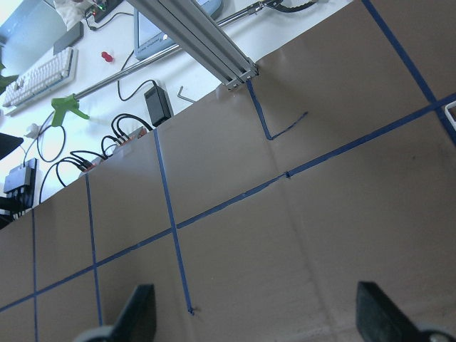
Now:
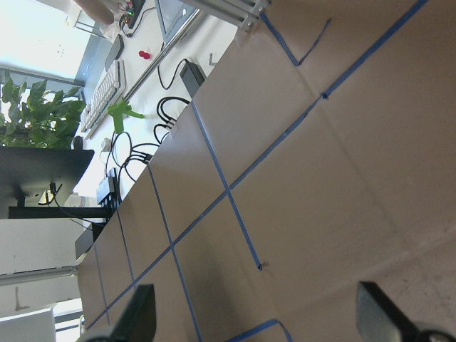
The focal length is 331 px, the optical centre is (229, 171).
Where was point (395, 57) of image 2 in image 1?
[352, 166]
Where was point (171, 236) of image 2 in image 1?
[96, 255]
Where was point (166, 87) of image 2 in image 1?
[123, 98]
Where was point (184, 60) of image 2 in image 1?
[151, 81]
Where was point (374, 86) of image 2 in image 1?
[330, 183]
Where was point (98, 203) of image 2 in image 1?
[5, 192]
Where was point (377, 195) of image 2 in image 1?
[314, 274]
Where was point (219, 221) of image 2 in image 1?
[157, 255]
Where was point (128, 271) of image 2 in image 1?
[30, 280]
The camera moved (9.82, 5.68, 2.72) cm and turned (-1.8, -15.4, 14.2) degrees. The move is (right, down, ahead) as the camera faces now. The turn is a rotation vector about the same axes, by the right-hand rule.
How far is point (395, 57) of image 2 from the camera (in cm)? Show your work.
In image 1: (352, 166)
Lens distortion: small
Without the rotation = (352, 166) rotated by (1.8, 15.4, -14.2) degrees = (460, 107)
Disparity in x = 460 - 395 = 65 px
Pixels from centre = 460 - 229 = 231 px
Depth = (focal length * move right - pixels from centre * move ahead) / disparity = (331 * 9.82 - 231 * 2.72) / 65 = (3250.42 - 628.32) / 65 = 2622.1 / 65 = 40.3 cm
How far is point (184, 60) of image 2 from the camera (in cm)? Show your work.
In image 1: (151, 81)
Lens distortion: small
Without the rotation = (151, 81) rotated by (1.8, 15.4, -14.2) degrees = (220, 84)
Disparity in x = 220 - 184 = 36 px
Pixels from centre = 220 - 229 = -9 px
Depth = (focal length * move right - pixels from centre * move ahead) / disparity = (331 * 9.82 - (-9) * 2.72) / 36 = (3250.42 - (-24.48)) / 36 = 3274.9 / 36 = 91.0 cm
